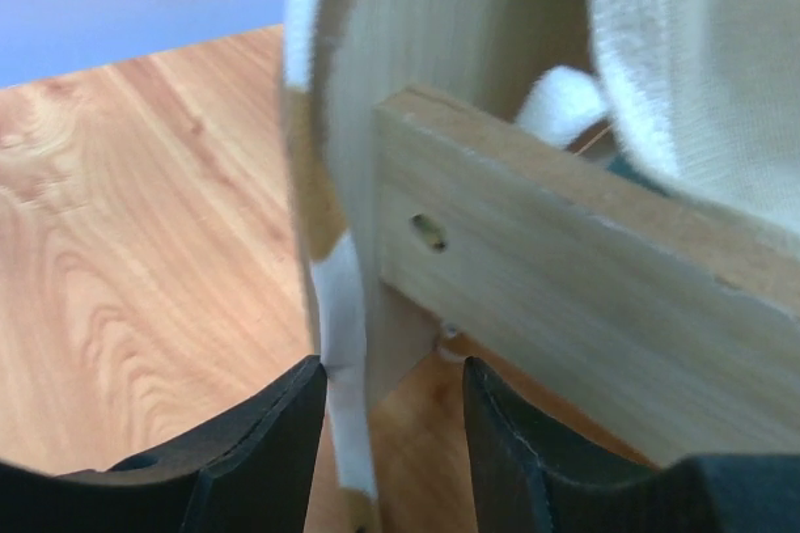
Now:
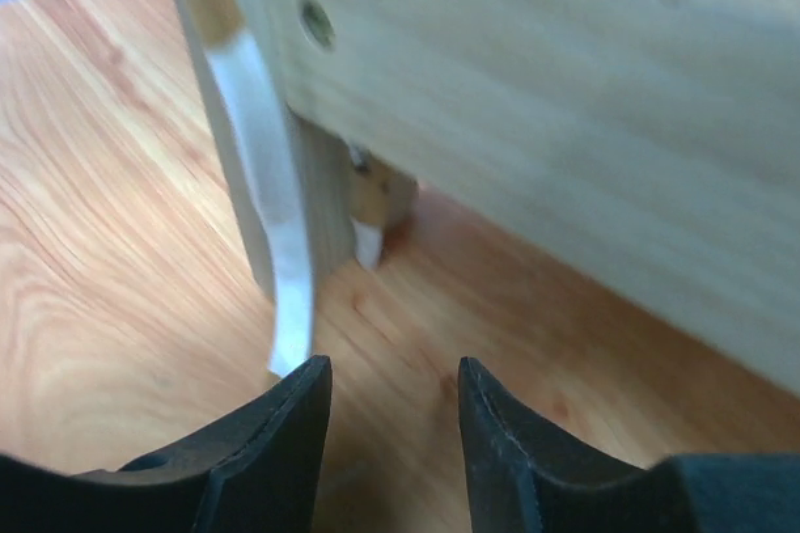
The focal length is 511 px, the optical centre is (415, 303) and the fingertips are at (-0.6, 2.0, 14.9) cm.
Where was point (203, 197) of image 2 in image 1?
[287, 279]
